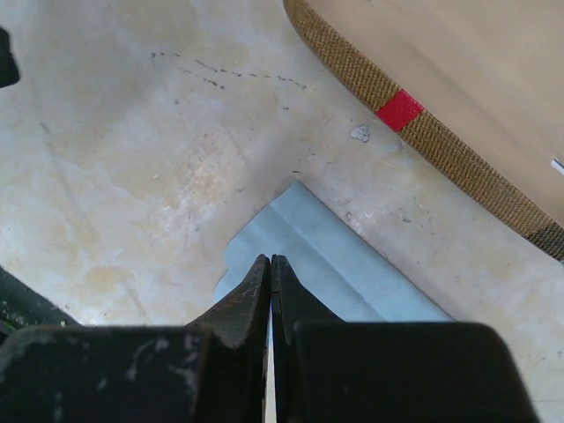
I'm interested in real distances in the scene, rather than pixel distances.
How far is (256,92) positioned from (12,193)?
0.123 meters

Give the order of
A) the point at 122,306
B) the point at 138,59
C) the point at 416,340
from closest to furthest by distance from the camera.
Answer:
the point at 416,340 → the point at 138,59 → the point at 122,306

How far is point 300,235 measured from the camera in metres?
0.167

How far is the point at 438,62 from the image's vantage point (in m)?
0.151

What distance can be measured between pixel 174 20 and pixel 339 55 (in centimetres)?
8.5

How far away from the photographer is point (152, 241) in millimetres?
166

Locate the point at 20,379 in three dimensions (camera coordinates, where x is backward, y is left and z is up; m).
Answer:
(-0.030, 0.023, -0.015)

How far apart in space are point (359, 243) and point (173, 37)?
12.5 centimetres

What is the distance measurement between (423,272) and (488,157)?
0.207ft

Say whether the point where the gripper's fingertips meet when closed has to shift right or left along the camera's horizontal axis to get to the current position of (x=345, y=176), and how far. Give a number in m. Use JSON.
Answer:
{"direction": "right", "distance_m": 0.033}

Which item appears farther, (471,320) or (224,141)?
(471,320)

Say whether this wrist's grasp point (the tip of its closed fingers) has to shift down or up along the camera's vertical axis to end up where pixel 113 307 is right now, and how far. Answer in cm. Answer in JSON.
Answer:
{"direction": "down", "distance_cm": 2.7}

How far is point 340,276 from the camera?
0.565 ft

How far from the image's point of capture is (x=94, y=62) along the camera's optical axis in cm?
14.8

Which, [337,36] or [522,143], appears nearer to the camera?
[337,36]

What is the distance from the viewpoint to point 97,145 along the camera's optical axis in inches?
6.13

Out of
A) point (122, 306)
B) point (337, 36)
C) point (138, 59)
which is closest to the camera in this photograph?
point (337, 36)

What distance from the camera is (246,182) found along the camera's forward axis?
161 mm

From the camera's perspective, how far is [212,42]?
147mm

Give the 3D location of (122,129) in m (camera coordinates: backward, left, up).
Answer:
(-0.154, 0.072, 0.038)

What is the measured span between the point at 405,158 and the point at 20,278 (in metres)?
0.196

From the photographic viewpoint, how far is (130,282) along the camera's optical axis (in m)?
0.171

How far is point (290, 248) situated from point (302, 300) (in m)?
0.075

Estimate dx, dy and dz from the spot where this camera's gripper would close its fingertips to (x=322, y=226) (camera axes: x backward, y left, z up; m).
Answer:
(-0.017, -0.023, 0.014)

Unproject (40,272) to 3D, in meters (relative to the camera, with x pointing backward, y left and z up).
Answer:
(-0.168, 0.119, -0.029)

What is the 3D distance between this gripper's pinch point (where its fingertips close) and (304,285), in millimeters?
32
